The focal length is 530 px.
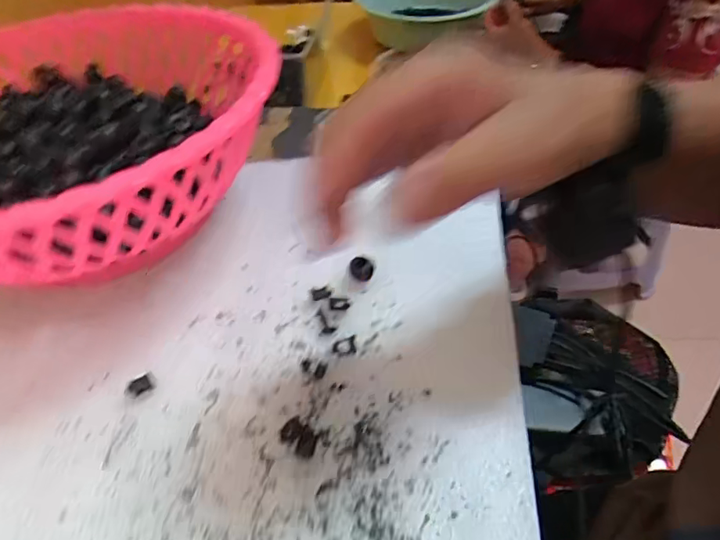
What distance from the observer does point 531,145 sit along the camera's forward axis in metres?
0.195

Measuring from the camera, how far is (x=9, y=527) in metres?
0.259

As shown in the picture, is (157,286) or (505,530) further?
(157,286)

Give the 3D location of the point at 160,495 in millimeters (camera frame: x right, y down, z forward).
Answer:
(-100, 113, 266)

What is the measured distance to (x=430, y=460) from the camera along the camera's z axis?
27.1cm

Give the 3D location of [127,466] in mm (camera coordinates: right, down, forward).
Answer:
(-121, 103, 276)

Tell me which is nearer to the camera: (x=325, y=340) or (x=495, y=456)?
(x=495, y=456)

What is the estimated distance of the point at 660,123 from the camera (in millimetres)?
254

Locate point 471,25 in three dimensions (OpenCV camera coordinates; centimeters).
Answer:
(23.4, -51.3, 111.1)

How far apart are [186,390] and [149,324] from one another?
0.060 m

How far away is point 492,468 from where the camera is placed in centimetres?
26.7

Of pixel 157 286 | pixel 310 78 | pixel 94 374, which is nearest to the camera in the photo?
pixel 94 374

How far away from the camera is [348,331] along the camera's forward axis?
0.326 metres

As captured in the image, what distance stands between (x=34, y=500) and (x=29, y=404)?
6.0cm

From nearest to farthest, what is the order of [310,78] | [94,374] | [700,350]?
[94,374]
[700,350]
[310,78]

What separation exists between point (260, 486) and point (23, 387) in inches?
6.31

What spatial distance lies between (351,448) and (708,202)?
0.261 m

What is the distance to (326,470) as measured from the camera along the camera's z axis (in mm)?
271

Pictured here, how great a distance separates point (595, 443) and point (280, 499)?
1.429ft

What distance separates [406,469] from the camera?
269mm

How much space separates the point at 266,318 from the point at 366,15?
1230 millimetres

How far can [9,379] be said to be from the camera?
0.317 meters

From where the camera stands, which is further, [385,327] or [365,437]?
[385,327]
